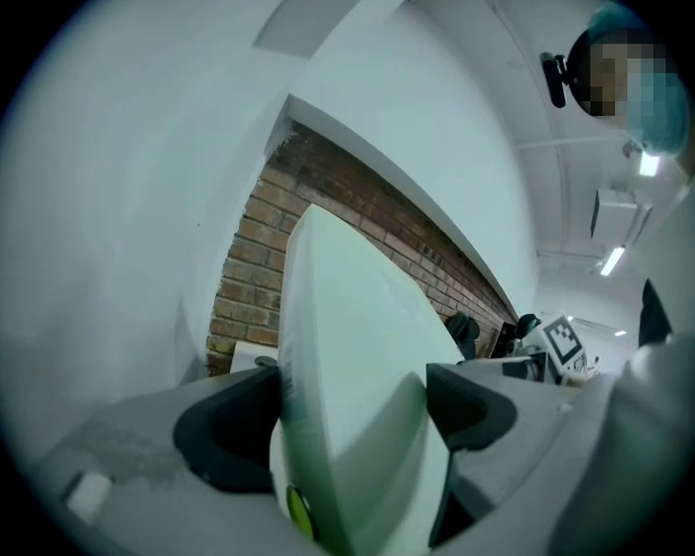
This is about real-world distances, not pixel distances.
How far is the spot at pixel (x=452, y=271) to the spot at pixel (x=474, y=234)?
approx 0.258 m
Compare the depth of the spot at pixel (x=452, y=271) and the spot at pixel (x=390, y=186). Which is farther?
The spot at pixel (x=452, y=271), I'd say.
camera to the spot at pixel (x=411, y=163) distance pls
Roughly 0.456 m from the viewpoint.
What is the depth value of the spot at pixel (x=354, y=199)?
I'd estimate 0.553 m.
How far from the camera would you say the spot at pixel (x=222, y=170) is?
Maybe 0.222 m.
